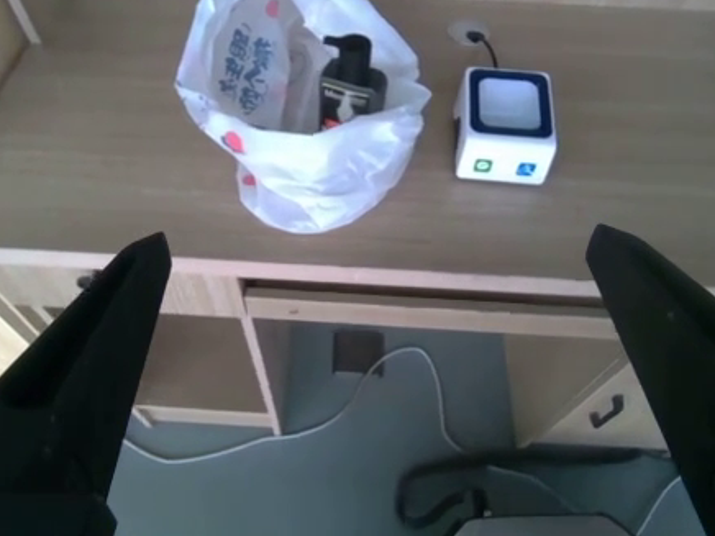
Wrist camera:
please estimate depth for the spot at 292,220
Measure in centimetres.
Close to 51.1 centimetres.
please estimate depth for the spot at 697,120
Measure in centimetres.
Close to 68.2 centimetres.
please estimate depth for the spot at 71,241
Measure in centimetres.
Close to 52.4 centimetres.
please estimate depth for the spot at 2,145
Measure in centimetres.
Close to 59.2 centimetres.
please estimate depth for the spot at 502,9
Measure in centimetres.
Close to 79.0 centimetres.
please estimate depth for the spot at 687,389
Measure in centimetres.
Close to 9.8 centimetres.
